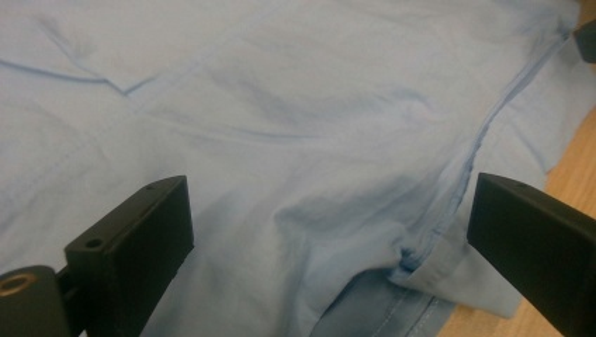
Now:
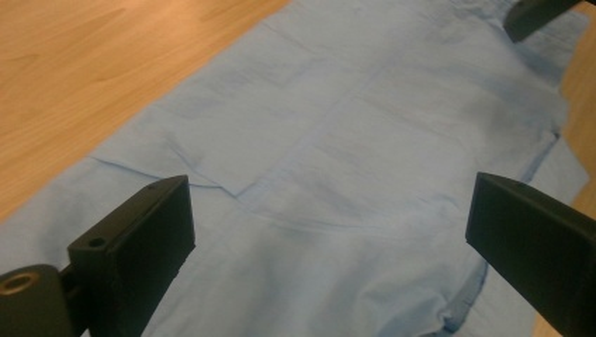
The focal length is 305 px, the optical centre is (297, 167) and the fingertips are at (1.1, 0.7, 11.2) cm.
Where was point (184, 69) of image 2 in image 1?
out of view
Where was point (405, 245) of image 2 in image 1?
[354, 154]
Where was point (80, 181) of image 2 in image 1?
out of view
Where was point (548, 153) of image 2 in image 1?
[553, 54]
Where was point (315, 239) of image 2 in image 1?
[232, 151]
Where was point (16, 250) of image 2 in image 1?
out of view
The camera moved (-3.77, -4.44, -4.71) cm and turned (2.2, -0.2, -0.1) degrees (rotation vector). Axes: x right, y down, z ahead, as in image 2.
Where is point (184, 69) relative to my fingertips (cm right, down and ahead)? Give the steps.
In image 1: out of view, so can't triangulate
Depth ≈ 21.9 cm
Right of the camera = (x - centre x) * depth / focal length = (184 - 297) * 21.9 / 305 = -8.1 cm
Down from the camera = (y - centre y) * depth / focal length = (69 - 167) * 21.9 / 305 = -7.0 cm
From the fingertips = (right, down, depth) - fingertips = (-8.1, -7.0, 21.9) - (1.1, 0.7, 11.2) = (-9.2, -7.7, 10.7) cm
Is that point where the fingertips would close? no
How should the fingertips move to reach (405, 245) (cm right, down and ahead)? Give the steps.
In image 1: (354, 154)
Lens distortion: small
Without the rotation = (354, 154) rotated by (-2.2, 0.2, 0.1) degrees = (355, 166)
Parallax in y = 166 - 245 = -79 px
Pixels from centre = 166 - 167 = -1 px
Depth = (focal length * move down - pixels from centre * move ahead) / parallax = (305 * (-4.44) - (-1) * (-4.71)) / (-79) = (-1354.2 - 4.71) / (-79) = -1358.91 / (-79) = 17.2 cm
Right of the camera = (x - centre x) * depth / focal length = (405 - 297) * 17.2 / 305 = 6.1 cm
Down from the camera = (y - centre y) * depth / focal length = (245 - 167) * 17.2 / 305 = 4.4 cm
From the fingertips = (right, down, depth) - fingertips = (6.1, 4.4, 17.2) - (1.1, 0.7, 11.2) = (5.0, 3.7, 6.0) cm
Is that point where the fingertips would close? no
